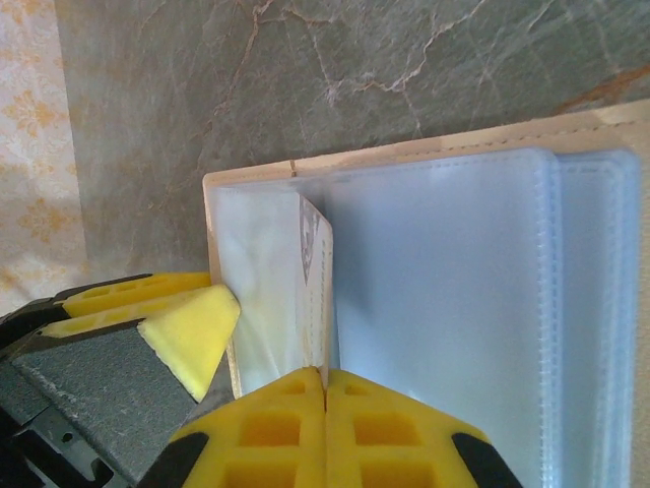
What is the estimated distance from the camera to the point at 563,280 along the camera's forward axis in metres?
0.07

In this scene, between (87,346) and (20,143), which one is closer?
(87,346)

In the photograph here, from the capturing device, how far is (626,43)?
0.206 ft

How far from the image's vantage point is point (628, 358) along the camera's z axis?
0.06 m

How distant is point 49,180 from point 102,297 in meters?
0.48

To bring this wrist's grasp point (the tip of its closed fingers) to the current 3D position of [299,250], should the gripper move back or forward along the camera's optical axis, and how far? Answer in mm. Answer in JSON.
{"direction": "forward", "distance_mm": 31}

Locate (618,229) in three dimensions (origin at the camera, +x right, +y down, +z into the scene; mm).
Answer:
(44, -2, 60)

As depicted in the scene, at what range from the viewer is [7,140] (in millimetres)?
505

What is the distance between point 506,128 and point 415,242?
0.03m

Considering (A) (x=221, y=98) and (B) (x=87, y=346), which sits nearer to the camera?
(B) (x=87, y=346)

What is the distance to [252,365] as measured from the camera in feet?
0.52

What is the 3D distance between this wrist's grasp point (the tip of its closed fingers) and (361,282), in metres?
0.03

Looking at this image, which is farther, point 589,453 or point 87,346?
point 87,346

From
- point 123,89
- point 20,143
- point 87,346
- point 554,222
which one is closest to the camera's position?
point 554,222

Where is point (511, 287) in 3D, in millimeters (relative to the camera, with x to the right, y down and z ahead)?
(34, 9, 74)

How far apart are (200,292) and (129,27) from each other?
0.21m

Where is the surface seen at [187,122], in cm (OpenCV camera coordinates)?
(-7.2, -6.0, 20.2)

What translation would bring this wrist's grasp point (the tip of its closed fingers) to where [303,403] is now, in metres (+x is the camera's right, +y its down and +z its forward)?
(-0.005, -0.005, -0.020)

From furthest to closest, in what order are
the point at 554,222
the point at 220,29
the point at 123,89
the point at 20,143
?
the point at 20,143, the point at 123,89, the point at 220,29, the point at 554,222

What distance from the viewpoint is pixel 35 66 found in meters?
0.52

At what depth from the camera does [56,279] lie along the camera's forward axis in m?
0.55

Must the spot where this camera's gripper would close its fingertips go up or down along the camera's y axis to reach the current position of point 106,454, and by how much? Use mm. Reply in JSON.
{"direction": "down", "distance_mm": 34}

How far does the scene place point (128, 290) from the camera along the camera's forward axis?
165 millimetres

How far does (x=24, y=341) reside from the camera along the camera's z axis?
13.1cm

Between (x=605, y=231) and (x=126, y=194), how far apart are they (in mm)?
322

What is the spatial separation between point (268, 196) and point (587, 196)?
9.6cm

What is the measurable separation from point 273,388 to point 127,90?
272 mm
